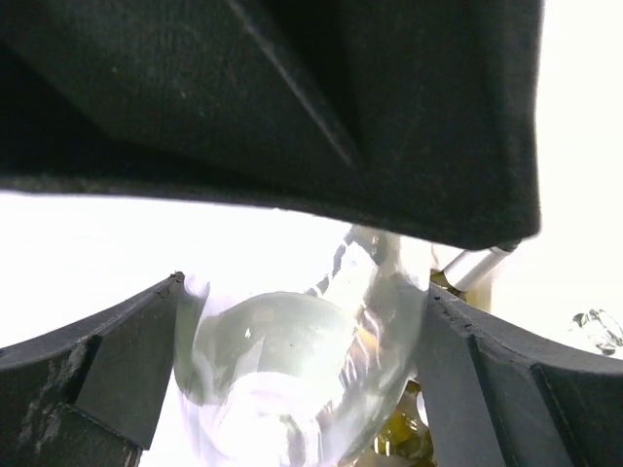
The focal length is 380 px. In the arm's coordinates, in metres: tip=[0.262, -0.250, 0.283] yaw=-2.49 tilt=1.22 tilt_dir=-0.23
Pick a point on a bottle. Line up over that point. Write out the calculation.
Bottle: pixel (470, 267)
Going straight down, the gripper lands at: (615, 252)
Error right in the picture ≈ -0.085 m
Error up in the picture ≈ -0.018 m
Picture right, in the arm's axes = (cos(yaw), sin(yaw)) = (cos(-2.49), sin(-2.49)) = (-0.795, -0.606)
Picture up, in the arm's axes = (-sin(yaw), cos(yaw)) = (0.606, -0.795)
Move = error right * picture right + error up * picture up = -0.085 * (-0.795, -0.606) + (-0.018) * (0.606, -0.795) = (0.057, 0.066) m
Target = tip + move = (0.262, -0.250) + (0.057, 0.066) = (0.319, -0.184) m
Distance to move = sqrt(0.057^2 + 0.066^2) = 0.087 m
Already lined up (within 0.02 m)? 0.087 >= 0.02, so no
